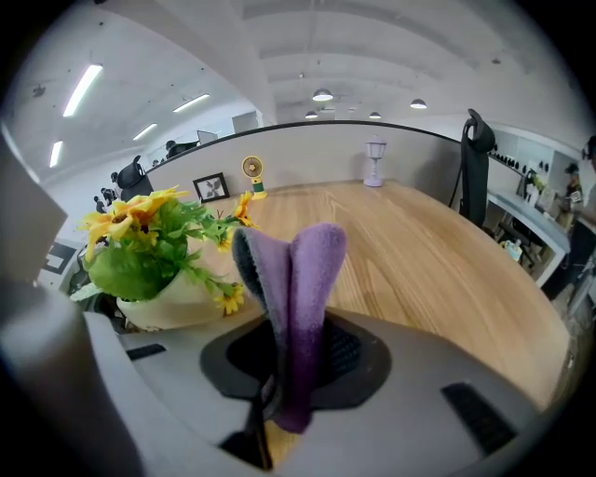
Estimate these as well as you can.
Seen from the camera, the point at 400,239 lies at a depth of 22.6 cm.
The range from the camera to the small lamp at 374,161 is 45.5 cm.
Of the point at 393,306 and the point at 209,158, the one sitting further away is the point at 209,158.
The distance from the point at 340,202 to the small lamp at 374,161 is 26.1 cm.
